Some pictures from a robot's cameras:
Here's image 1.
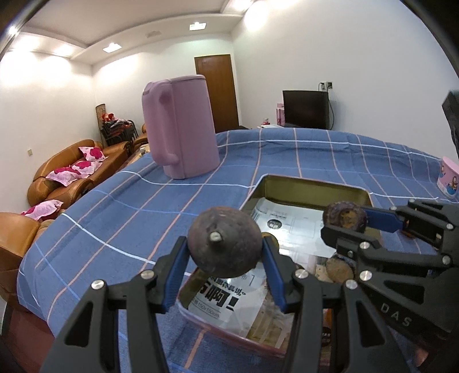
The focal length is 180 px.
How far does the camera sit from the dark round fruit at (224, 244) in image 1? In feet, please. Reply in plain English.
0.3 feet or so.

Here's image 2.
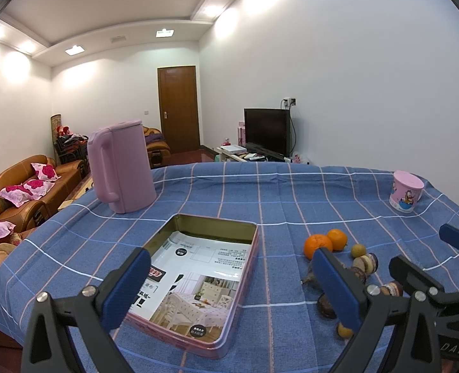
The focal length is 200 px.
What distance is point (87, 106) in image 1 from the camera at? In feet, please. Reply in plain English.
8.6 feet.

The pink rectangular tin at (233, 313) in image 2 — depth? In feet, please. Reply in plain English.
The depth is 0.5 feet.

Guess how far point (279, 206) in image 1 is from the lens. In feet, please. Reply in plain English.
Somewhere near 0.8 feet.

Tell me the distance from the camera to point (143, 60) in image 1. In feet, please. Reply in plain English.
Looks like 9.4 feet.

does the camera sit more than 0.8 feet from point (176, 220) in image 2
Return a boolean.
True

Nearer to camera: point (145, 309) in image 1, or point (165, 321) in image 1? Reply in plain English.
Point (145, 309) in image 1 is nearer the lens.

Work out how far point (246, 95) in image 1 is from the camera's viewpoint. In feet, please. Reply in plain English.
Estimated at 11.2 feet.

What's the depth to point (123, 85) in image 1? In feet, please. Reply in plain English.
About 10.0 feet from the camera.

